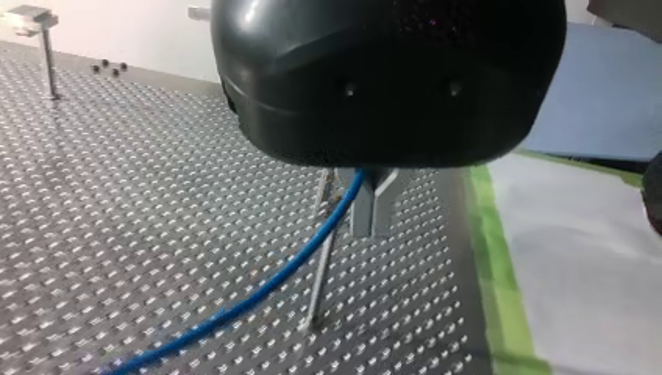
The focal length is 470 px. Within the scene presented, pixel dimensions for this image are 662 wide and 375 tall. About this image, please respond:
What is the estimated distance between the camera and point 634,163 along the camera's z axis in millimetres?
796

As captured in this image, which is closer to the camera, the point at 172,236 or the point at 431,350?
the point at 431,350

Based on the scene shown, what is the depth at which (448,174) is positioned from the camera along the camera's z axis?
2.141 feet

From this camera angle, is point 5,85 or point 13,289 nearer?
point 13,289

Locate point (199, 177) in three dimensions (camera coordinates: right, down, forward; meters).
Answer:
(-0.154, -0.028, 0.532)

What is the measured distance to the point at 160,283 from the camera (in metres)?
0.395

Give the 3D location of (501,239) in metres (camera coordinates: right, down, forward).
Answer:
(0.189, 0.043, 0.542)

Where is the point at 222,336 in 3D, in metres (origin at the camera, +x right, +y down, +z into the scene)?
(-0.086, 0.102, 0.361)

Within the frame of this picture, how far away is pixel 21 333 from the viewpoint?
0.330m

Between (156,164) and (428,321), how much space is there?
1.122 ft

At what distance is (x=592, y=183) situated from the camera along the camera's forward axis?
2.402ft

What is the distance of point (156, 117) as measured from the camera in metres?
0.631

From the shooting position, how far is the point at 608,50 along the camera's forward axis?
1026mm

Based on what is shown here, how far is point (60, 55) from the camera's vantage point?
740mm

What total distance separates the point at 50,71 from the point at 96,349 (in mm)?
432

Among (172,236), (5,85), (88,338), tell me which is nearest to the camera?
(88,338)

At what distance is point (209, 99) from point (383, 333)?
46.8 centimetres

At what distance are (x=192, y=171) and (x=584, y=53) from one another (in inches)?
34.69

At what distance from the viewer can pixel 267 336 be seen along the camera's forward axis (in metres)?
0.367

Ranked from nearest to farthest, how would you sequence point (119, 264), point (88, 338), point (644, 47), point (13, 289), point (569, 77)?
point (88, 338), point (13, 289), point (119, 264), point (569, 77), point (644, 47)

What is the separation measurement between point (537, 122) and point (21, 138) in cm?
78.0

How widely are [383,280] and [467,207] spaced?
0.647 feet
